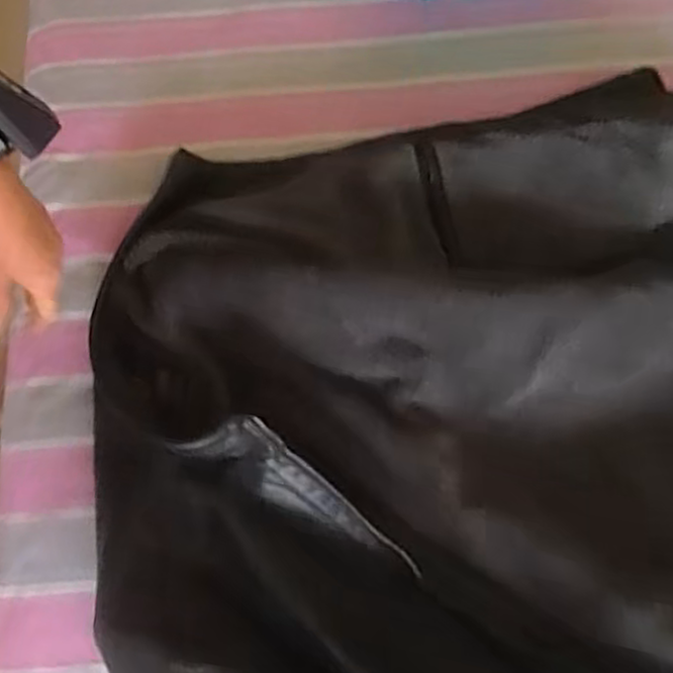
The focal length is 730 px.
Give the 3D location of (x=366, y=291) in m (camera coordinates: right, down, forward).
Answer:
(0.024, -0.046, 0.718)

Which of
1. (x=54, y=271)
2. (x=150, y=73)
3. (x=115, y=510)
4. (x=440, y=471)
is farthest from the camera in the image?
(x=150, y=73)

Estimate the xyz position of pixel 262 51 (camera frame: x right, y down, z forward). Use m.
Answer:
(-0.090, -0.357, 0.873)

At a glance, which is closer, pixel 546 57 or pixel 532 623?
pixel 532 623

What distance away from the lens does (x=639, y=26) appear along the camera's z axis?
0.954 metres

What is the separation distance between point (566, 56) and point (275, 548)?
66.0 centimetres

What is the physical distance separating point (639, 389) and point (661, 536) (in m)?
0.124

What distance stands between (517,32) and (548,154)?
231 millimetres

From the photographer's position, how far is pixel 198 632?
0.646 metres

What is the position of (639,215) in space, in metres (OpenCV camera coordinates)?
(0.296, -0.130, 0.808)

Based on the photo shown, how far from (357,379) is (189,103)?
0.378 meters

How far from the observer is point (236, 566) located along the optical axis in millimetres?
669

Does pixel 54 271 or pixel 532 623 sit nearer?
pixel 54 271

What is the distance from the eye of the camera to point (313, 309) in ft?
2.368

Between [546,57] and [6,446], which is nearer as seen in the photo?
[6,446]

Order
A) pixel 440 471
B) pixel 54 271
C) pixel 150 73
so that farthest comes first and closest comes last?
pixel 150 73 > pixel 440 471 > pixel 54 271

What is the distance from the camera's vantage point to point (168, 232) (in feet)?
2.378

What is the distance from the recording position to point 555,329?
2.465ft

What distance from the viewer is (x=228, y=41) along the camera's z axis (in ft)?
2.857

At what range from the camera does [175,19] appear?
0.864 m

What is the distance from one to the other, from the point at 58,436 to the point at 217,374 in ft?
0.576

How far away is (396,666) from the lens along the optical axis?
2.218 ft

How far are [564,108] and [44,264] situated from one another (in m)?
0.626
